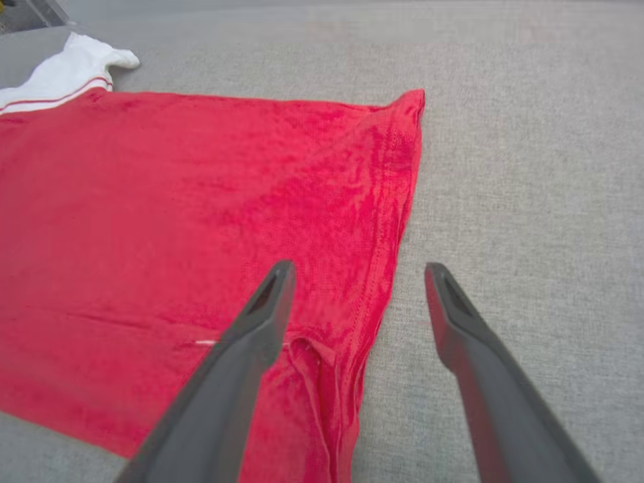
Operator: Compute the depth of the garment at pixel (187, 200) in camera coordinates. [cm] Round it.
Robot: Around 23 centimetres.
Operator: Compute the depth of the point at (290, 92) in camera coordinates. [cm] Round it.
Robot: Around 27 centimetres.
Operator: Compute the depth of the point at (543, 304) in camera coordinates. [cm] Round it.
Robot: Around 16 centimetres.
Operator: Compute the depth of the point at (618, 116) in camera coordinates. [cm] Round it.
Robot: Around 21 centimetres.
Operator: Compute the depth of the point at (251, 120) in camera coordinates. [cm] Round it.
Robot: Around 26 centimetres.
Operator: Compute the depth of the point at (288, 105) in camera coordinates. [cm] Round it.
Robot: Around 25 centimetres.
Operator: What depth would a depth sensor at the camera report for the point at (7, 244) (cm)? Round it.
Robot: Maybe 26 centimetres.
